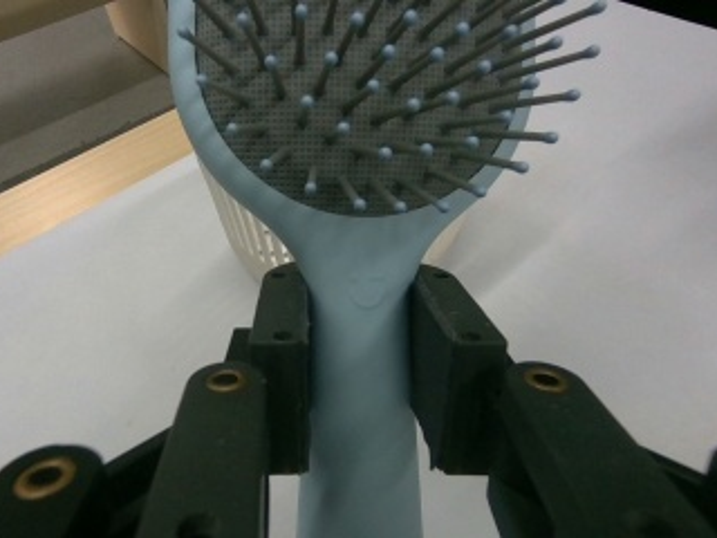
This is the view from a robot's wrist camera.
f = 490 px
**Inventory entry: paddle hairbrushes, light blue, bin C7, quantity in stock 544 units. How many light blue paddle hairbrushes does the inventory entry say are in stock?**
544 units

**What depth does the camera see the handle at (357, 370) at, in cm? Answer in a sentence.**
The distance between the lens and the handle at (357, 370) is 9.2 centimetres.

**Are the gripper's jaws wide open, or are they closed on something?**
They are closed around the object between them.

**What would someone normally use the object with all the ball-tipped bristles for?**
It is normally used for brushing and detangling hair.

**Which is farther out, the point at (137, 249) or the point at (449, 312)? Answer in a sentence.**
Between the point at (137, 249) and the point at (449, 312), the one lying at greater depth is the point at (137, 249).

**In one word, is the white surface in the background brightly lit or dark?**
Bright

